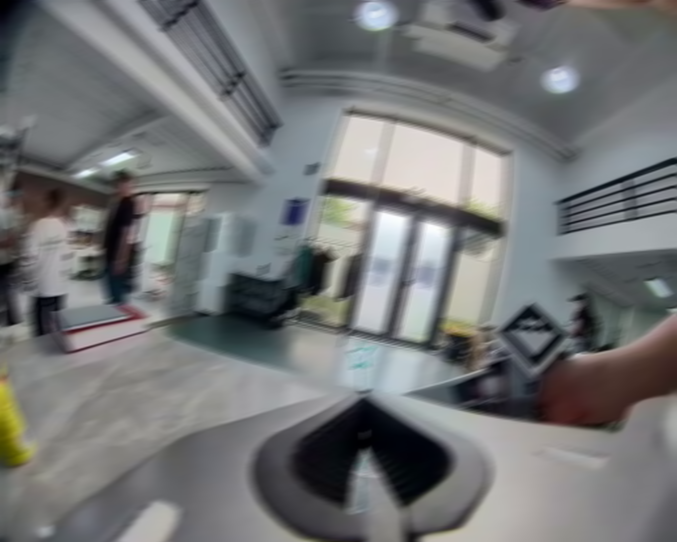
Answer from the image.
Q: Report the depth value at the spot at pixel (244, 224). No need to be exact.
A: approx. 3.3 meters
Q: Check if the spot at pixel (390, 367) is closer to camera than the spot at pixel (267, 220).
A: yes
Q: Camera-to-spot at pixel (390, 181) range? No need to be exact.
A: approx. 3.5 meters
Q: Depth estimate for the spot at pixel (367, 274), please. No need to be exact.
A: approx. 3.5 meters
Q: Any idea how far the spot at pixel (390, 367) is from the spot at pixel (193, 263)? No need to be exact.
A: approx. 3.6 meters
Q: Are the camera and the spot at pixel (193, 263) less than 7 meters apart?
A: yes
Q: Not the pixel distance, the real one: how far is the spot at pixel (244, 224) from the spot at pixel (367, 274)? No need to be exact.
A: approx. 2.3 meters
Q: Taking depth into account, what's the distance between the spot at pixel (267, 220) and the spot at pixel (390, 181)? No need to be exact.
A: approx. 2.3 meters
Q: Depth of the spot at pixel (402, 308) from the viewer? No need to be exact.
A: approx. 3.4 meters
